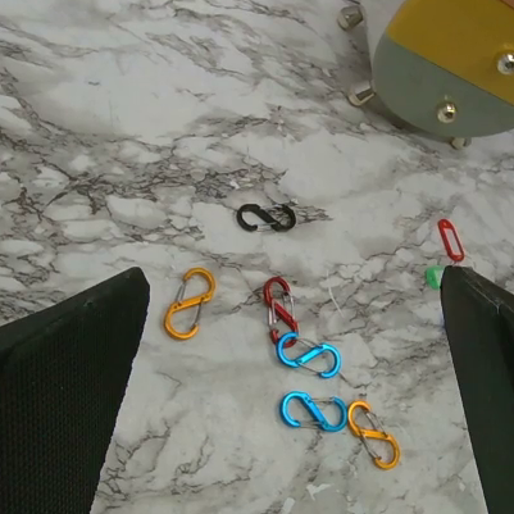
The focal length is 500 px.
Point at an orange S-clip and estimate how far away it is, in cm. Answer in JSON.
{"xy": [195, 301], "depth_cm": 32.9}
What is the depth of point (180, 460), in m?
0.282
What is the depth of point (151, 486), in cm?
26.8
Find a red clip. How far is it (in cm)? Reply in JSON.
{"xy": [444, 224], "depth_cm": 51.9}
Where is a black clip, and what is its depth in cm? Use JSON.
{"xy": [272, 222], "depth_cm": 39.5}
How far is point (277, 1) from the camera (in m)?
0.552
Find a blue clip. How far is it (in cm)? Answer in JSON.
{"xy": [304, 397], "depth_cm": 33.8}
